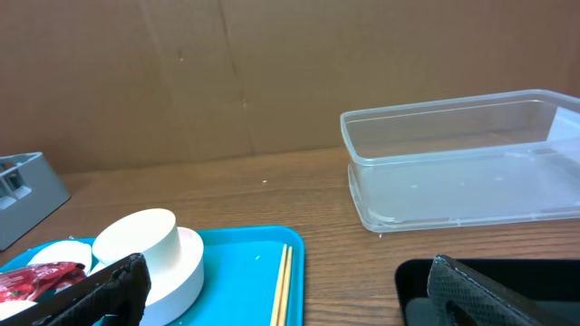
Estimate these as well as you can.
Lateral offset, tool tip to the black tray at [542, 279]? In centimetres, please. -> 21.7 right
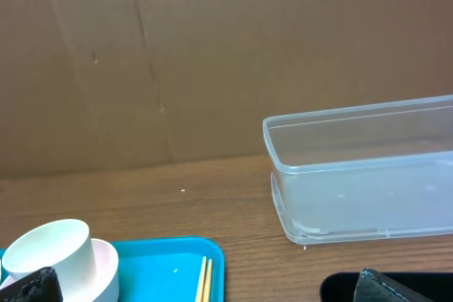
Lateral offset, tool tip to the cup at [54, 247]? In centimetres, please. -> 14.0 left
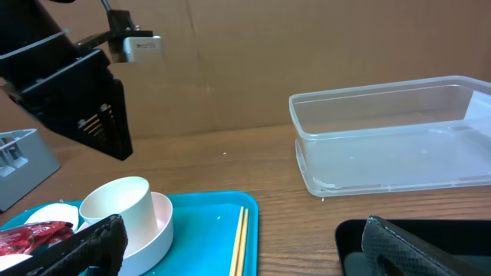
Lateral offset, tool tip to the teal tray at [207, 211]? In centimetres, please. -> 5.5 left
